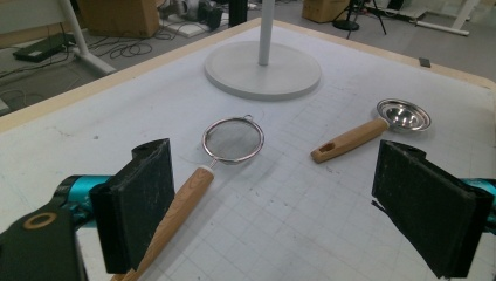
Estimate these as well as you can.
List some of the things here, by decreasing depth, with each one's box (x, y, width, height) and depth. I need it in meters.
black tripod: [332, 0, 54, 39], 2.608 m
cardboard box: [77, 0, 82, 37], 2.003 m
white round stand: [205, 41, 116, 60], 0.437 m
metal ladle wooden handle: [311, 118, 79, 45], 0.322 m
metal ladle wooden handle: [111, 166, 103, 115], 0.224 m

